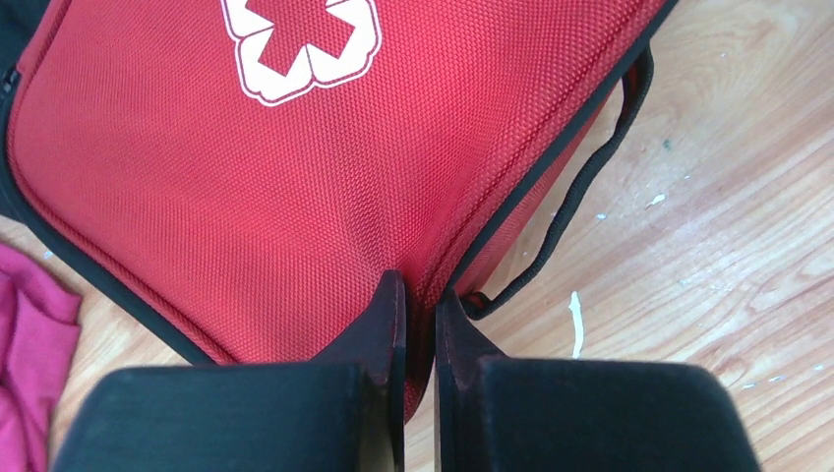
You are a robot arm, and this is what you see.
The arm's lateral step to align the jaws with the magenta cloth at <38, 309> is 10.5 in left.
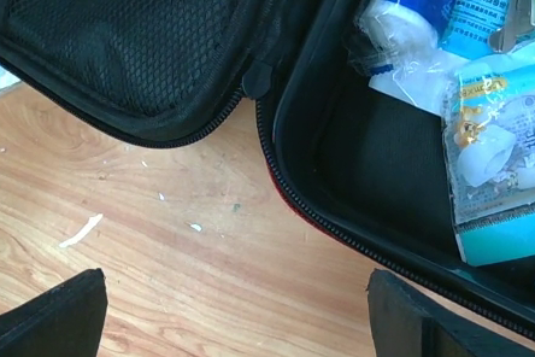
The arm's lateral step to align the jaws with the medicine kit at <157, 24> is 1.3 in left.
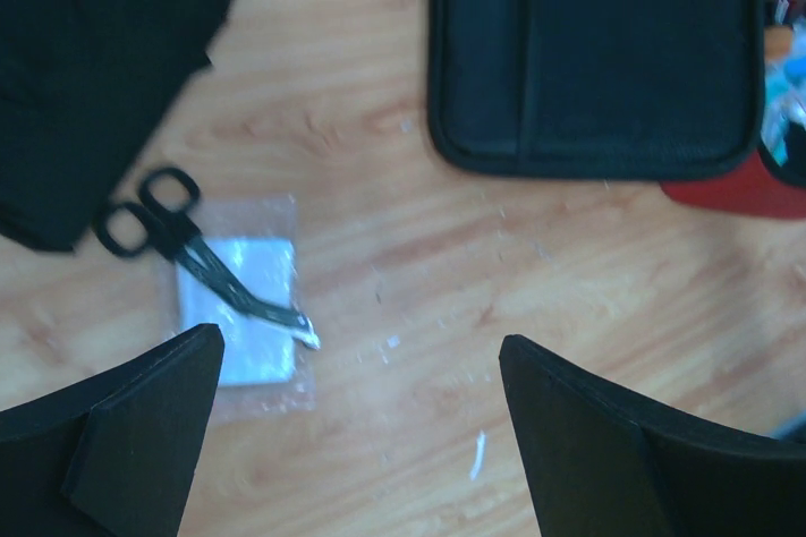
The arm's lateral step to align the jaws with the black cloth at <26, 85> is 7.1 in left.
